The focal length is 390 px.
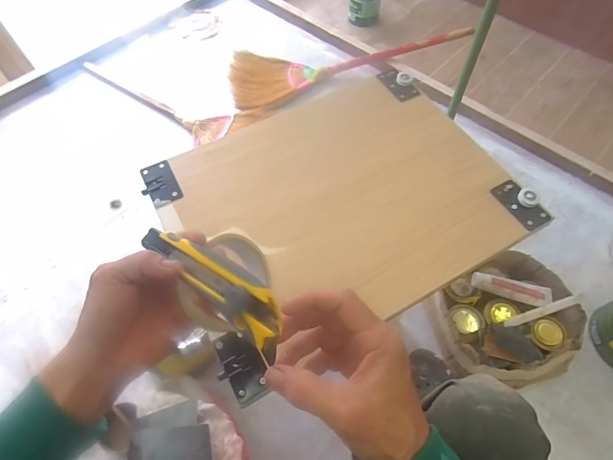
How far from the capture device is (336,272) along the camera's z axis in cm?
53.3

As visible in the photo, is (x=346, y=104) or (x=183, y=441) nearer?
(x=183, y=441)

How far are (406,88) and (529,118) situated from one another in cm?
126.5

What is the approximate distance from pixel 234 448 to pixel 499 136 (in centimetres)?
104.6

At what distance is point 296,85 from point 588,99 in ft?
4.57

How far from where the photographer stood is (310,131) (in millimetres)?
681

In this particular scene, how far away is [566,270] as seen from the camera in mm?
898

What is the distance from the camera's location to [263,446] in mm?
732

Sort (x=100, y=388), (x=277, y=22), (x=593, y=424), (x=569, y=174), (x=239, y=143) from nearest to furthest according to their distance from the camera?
(x=100, y=388), (x=239, y=143), (x=593, y=424), (x=569, y=174), (x=277, y=22)

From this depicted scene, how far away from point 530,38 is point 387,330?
2.28 m

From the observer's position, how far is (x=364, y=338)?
0.26m

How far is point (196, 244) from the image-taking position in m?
0.32

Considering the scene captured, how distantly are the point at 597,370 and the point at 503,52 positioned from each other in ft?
5.51

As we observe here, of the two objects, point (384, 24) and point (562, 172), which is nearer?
point (562, 172)

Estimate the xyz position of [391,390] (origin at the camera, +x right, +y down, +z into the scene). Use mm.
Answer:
(55, 104, 249)

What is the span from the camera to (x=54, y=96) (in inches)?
48.00

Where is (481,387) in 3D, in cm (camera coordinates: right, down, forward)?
(15.1, 13.5, 32.7)

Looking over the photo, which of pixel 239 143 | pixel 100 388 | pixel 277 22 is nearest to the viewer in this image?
pixel 100 388

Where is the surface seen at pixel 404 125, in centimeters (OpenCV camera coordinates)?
(17.2, -18.2, 66.7)

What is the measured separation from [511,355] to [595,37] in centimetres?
204.9

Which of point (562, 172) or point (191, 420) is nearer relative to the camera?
point (191, 420)

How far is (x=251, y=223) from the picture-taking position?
586mm

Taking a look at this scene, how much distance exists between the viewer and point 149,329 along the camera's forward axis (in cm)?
33.1
